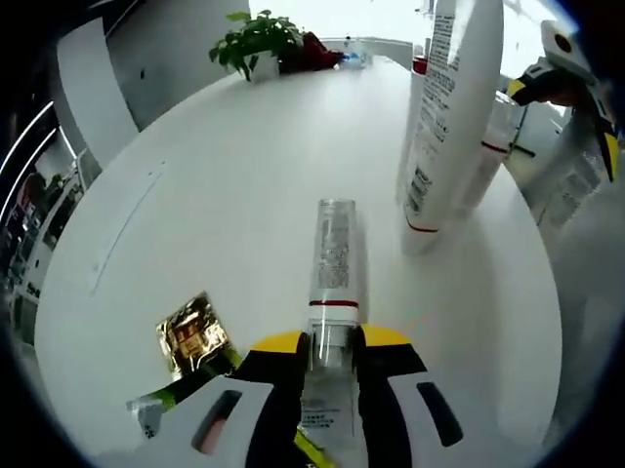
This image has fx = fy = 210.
The span of the white skincare tube near (333, 306) from edge to edge is 2.7 cm.
